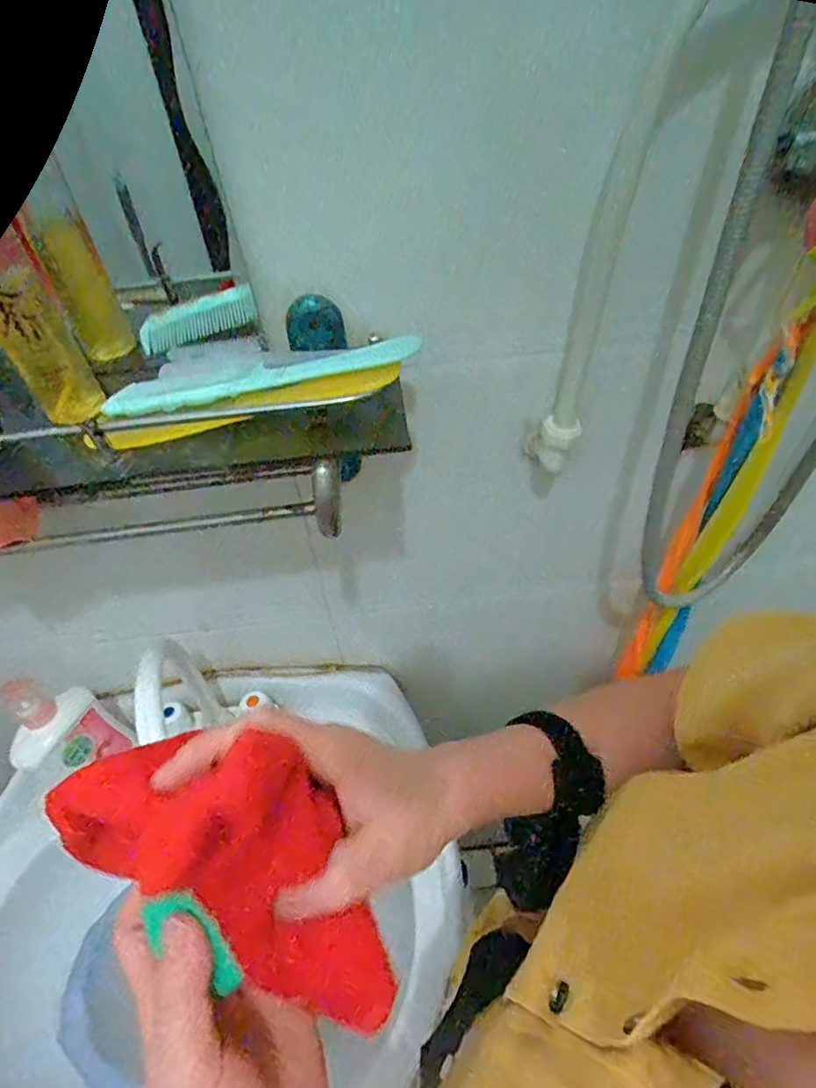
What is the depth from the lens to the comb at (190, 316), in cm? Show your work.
Edge pixels: (139, 339), (254, 302)
Real span across the line of sight ≈ 9.5 cm
Span in the image = √((254 − 139)² + (339 − 302)²) = 121 px
Focal length ≈ 560 px
Depth = focal length × real span / span in the image = 560 × 9.5 / 121 = 44.0 cm
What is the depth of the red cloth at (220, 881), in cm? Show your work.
Edge pixels: (132, 747), (377, 1033)
Real span across the line of sight ≈ 15.1 cm
Span in the image = √((377 − 132)² + (1033 − 747)²) = 377 px
Depth = focal length × real span / span in the image = 560 × 15.1 / 377 = 22.4 cm
